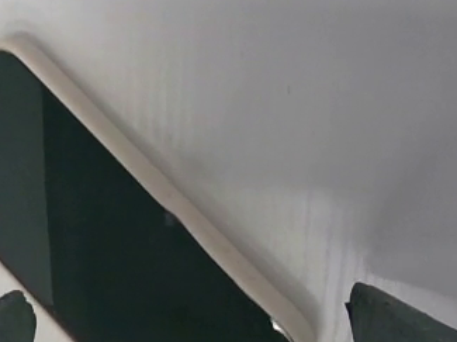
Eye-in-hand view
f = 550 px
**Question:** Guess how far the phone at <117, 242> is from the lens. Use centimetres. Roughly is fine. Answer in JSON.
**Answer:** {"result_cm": 19}

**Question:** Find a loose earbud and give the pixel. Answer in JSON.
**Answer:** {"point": null}

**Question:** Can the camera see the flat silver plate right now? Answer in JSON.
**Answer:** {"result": false}

